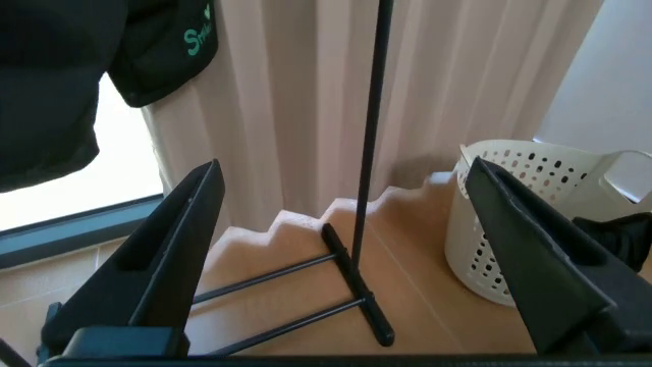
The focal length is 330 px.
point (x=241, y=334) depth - 815 millimeters
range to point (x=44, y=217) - 1022 millimeters
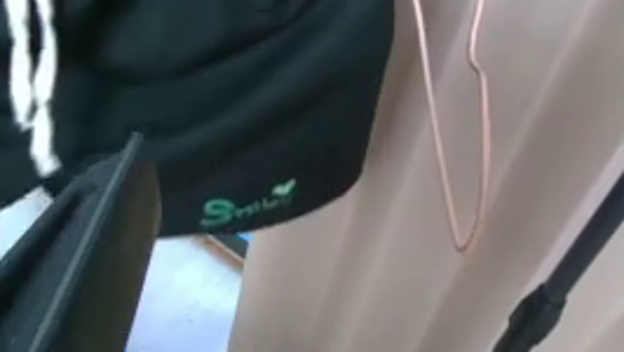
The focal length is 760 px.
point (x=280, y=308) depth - 1286 millimeters
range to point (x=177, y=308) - 1478 millimeters
